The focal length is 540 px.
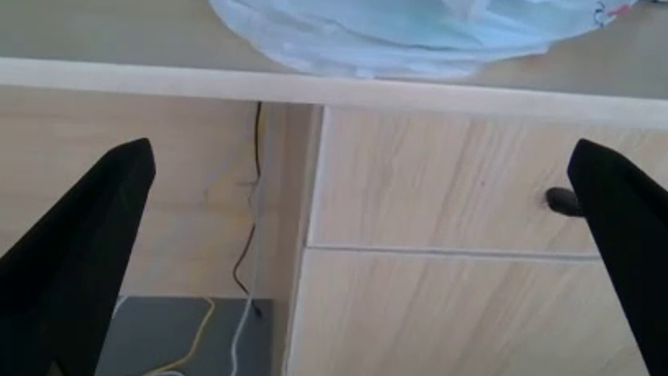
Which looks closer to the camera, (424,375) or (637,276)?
(637,276)

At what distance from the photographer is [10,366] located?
0.071m

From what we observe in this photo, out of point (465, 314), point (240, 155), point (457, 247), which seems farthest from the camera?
point (240, 155)

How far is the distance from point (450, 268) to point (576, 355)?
233 millimetres

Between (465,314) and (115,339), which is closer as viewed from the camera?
(465,314)

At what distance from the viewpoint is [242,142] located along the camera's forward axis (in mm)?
1029

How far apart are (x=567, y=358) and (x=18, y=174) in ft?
3.336

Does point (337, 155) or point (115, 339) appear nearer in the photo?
point (337, 155)

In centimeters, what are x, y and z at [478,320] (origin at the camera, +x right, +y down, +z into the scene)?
(14.9, 13.6, 54.7)

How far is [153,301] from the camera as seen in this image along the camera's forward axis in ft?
4.362

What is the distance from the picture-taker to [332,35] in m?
0.334

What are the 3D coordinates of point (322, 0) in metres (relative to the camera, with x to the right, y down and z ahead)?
(-0.006, -0.117, 0.333)

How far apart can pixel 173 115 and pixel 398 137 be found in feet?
2.298

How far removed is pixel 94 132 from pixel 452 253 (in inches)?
30.70

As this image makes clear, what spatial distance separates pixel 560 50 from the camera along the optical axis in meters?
0.384

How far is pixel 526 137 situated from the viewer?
0.383m

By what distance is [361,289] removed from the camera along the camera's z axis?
506mm

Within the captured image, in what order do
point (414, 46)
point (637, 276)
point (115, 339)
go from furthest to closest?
point (115, 339)
point (414, 46)
point (637, 276)

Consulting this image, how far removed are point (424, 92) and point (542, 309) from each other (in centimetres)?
30.0

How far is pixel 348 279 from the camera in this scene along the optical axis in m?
0.495

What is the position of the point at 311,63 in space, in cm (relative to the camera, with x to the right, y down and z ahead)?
(-1.3, -7.9, 34.2)

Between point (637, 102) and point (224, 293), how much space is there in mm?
1159

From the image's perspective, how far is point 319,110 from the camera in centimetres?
36.9
